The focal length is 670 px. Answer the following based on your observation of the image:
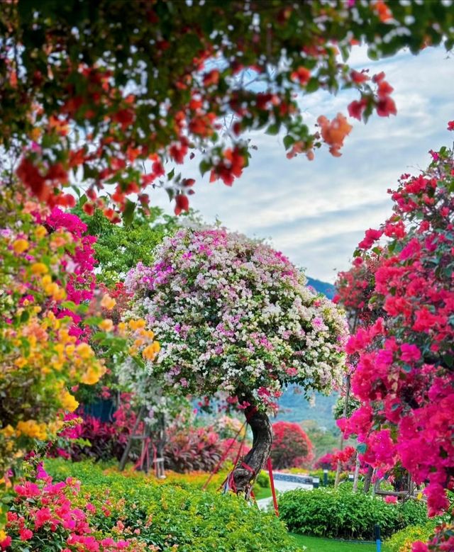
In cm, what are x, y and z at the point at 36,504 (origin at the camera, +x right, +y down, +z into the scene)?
(-142, 171, 501)

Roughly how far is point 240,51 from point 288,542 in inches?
192

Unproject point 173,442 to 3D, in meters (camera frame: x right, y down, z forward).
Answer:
(-1.37, 4.26, 17.11)

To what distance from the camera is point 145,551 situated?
17.4 feet

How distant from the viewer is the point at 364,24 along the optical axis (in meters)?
2.12

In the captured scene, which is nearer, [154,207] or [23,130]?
[23,130]

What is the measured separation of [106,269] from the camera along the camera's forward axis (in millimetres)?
11664

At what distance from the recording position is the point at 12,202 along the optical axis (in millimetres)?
2654

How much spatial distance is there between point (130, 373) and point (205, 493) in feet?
17.5

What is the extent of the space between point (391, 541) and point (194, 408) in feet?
36.3

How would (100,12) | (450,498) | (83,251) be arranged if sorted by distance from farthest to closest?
(450,498) > (83,251) > (100,12)

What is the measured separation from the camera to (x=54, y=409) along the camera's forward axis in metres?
2.69

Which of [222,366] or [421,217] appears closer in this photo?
[421,217]

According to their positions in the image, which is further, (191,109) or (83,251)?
(83,251)

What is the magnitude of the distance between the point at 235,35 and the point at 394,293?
1.94m

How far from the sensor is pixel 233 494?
7383mm

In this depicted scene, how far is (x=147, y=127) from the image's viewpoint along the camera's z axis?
2.34m

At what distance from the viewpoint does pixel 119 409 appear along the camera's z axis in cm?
1644

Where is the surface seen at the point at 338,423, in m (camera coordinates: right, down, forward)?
(0.72, 0.95, 4.32)

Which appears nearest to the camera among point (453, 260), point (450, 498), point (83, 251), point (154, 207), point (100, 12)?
point (100, 12)

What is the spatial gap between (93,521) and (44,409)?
3499 mm

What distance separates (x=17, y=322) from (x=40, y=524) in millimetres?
2510

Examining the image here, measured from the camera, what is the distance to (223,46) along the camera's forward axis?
2.30 meters
